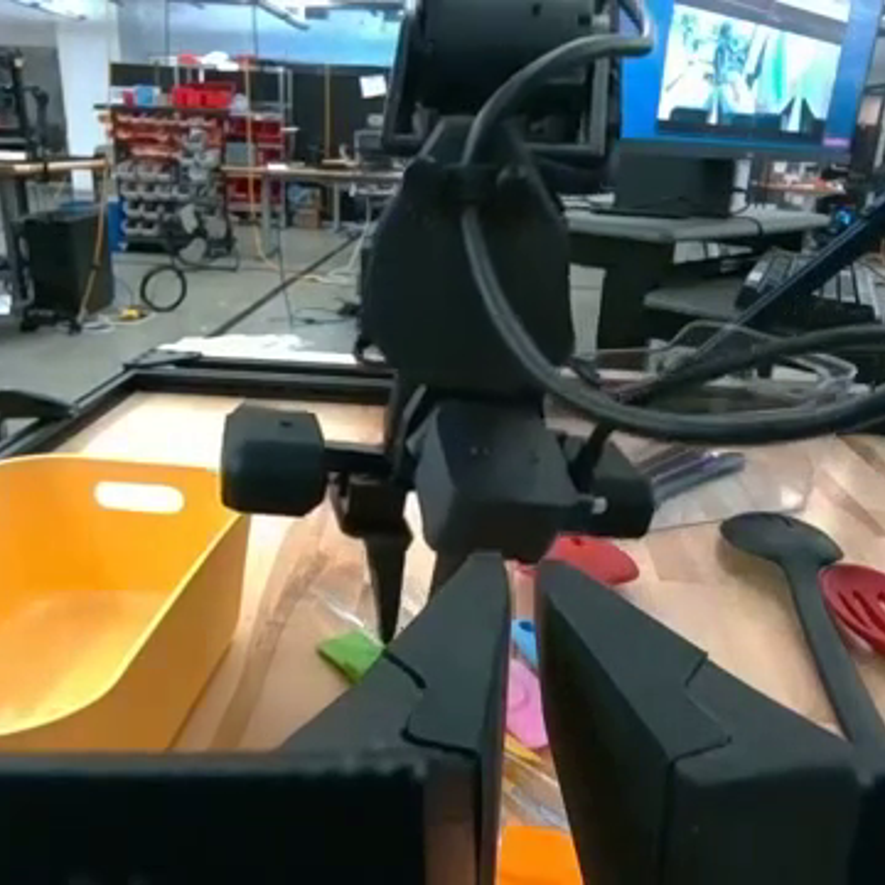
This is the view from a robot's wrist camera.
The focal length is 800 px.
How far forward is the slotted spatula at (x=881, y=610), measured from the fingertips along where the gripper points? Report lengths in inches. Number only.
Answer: 11.4
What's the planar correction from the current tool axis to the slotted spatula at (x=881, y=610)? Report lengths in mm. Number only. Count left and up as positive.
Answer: [-230, -180]
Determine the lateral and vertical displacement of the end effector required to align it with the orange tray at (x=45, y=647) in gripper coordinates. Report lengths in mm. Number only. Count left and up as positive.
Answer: [210, -169]
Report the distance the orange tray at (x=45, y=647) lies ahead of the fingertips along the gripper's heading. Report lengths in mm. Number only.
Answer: 235
